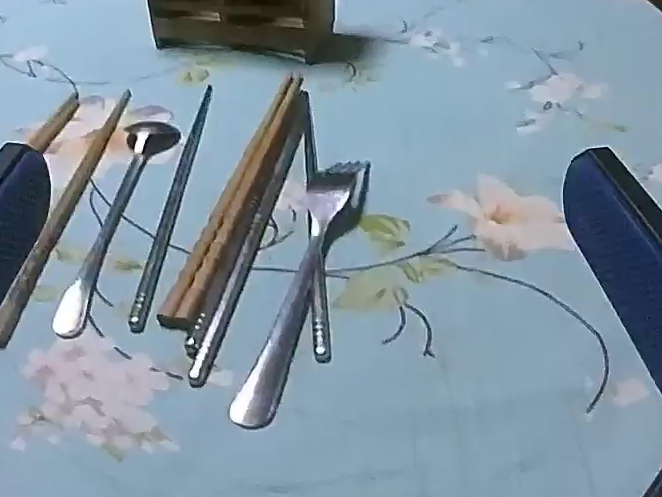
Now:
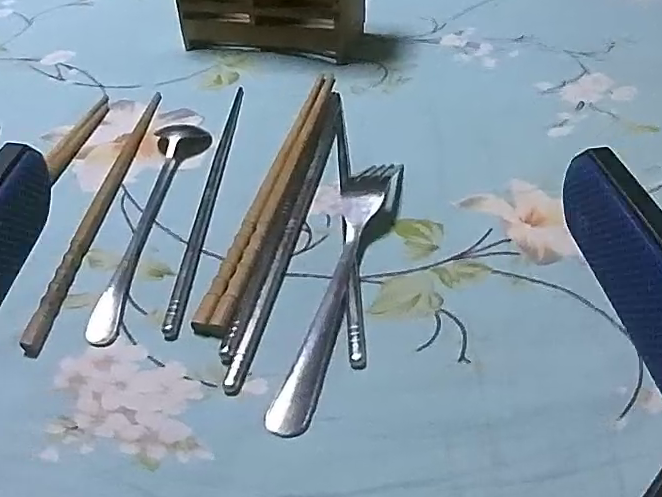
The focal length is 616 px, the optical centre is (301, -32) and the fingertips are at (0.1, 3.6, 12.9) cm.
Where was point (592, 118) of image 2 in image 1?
[559, 117]
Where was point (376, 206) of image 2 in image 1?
[342, 202]
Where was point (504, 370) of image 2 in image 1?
[470, 364]
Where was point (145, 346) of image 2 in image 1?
[112, 338]
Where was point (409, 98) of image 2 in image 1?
[377, 96]
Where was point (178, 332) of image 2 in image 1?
[144, 324]
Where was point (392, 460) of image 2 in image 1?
[356, 452]
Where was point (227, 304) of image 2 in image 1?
[193, 297]
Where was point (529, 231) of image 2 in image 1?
[495, 228]
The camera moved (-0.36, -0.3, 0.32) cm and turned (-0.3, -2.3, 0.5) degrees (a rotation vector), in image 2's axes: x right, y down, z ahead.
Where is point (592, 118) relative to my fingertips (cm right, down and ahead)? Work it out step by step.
In image 1: (559, 117)
Lens distortion: too large to triangulate
Estimated depth ≈ 32.4 cm
Right of the camera ≈ 17.0 cm
Down from the camera ≈ 8.8 cm
Offset = (right, down, depth) - fingertips = (17.0, 8.8, 32.4) - (0.1, 3.6, 12.9) = (16.9, 5.2, 19.5) cm
If I closed now, would that point be between the fingertips? no
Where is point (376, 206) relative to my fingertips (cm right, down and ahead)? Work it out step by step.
In image 1: (342, 202)
Lens distortion: too large to triangulate
Estimated depth ≈ 27.7 cm
Right of the camera ≈ 3.6 cm
Down from the camera ≈ 11.3 cm
Offset = (right, down, depth) - fingertips = (3.6, 11.3, 27.7) - (0.1, 3.6, 12.9) = (3.5, 7.7, 14.8) cm
If I closed now, would that point be between the fingertips? no
